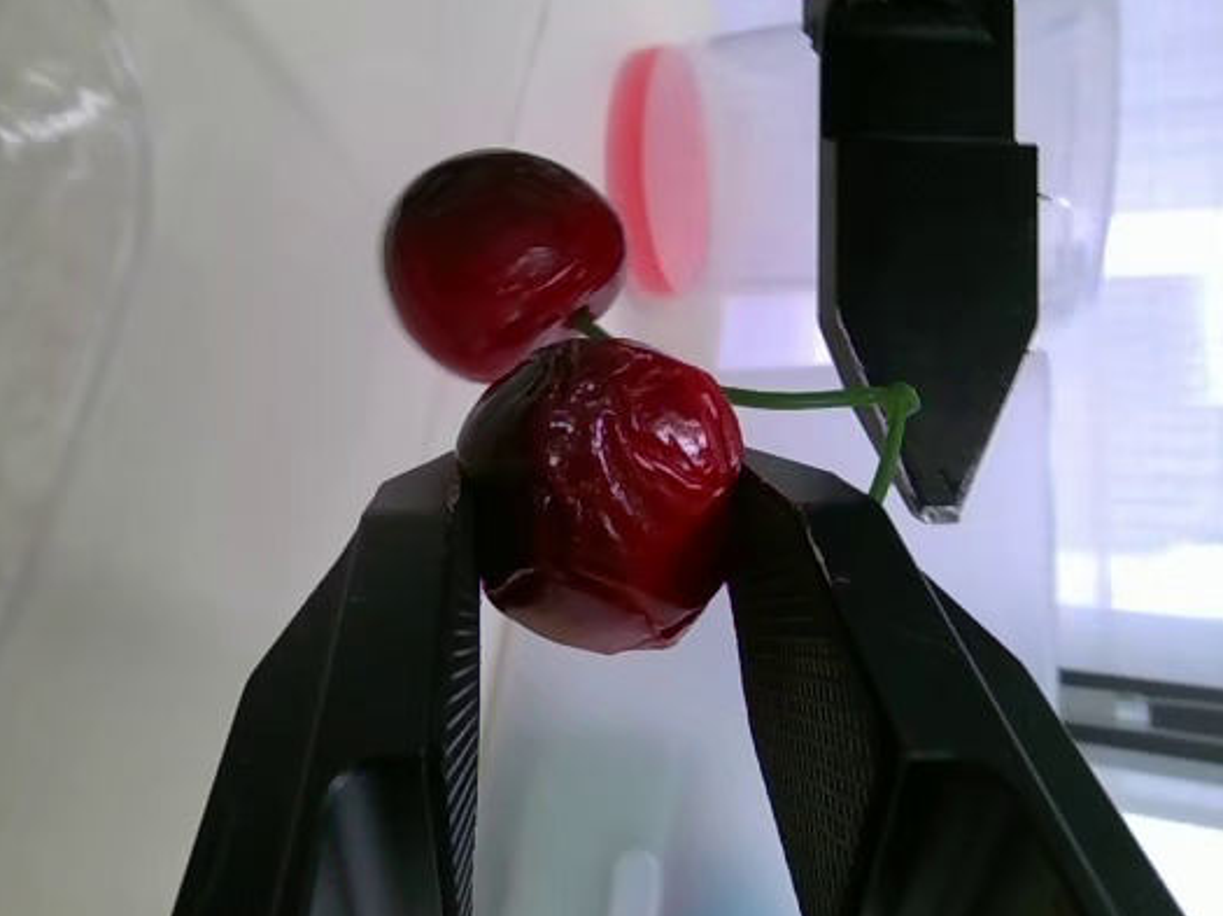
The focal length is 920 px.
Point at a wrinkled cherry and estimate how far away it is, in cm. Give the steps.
Pixel: (502, 245)
Edges: (399, 313), (597, 191)
Span in pixels = sqrt((597 - 399)**2 + (313 - 191)**2) = 233 px
Real span ~ 3.0 cm
Distance from the camera = focal length * real span / span in pixels = 920 * 3.0 / 233 = 11.8 cm
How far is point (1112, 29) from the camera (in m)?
0.467
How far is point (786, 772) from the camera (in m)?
0.076
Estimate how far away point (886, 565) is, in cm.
7.1
